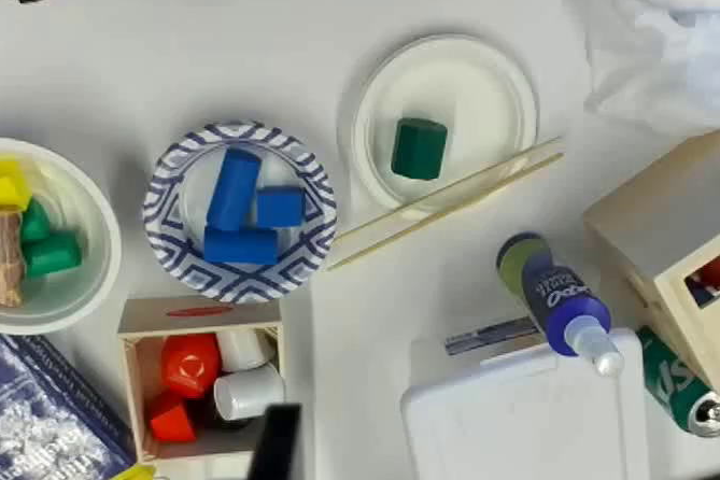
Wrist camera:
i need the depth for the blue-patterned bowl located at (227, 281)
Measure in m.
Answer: Roughly 0.656 m.
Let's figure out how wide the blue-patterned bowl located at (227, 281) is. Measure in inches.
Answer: It's about 5.9 in across.
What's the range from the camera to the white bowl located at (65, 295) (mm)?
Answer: 636 mm from the camera.
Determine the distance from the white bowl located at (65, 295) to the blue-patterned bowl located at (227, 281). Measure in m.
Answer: 0.129 m
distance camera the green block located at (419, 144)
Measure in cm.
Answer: Looks like 63.1 cm.
